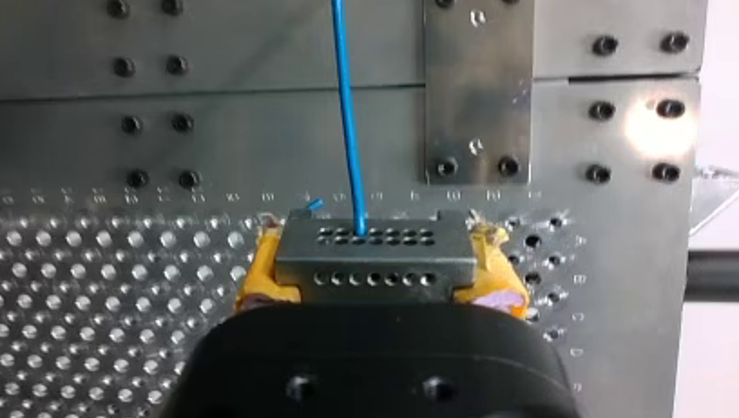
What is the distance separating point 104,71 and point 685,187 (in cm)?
30.9

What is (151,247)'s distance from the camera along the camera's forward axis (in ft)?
1.042

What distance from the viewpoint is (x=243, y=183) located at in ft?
0.987

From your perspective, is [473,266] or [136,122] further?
[136,122]

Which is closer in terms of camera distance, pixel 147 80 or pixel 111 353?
pixel 147 80

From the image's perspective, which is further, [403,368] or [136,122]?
[136,122]

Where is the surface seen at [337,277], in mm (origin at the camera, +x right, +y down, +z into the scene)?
(-7, 15, 119)

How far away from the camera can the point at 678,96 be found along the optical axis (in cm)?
25.7

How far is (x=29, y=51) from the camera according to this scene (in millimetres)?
306

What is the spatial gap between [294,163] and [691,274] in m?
0.228

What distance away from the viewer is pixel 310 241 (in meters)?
0.124

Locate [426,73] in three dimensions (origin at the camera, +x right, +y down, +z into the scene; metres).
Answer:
(0.028, -0.068, 0.270)

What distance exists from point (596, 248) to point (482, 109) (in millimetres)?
92

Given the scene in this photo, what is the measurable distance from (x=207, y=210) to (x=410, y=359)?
0.251 metres

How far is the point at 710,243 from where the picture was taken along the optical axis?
11.89 inches

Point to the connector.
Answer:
(372, 256)

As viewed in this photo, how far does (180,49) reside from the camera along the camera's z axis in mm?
292

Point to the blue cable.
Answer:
(346, 107)

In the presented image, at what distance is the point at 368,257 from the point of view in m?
0.117
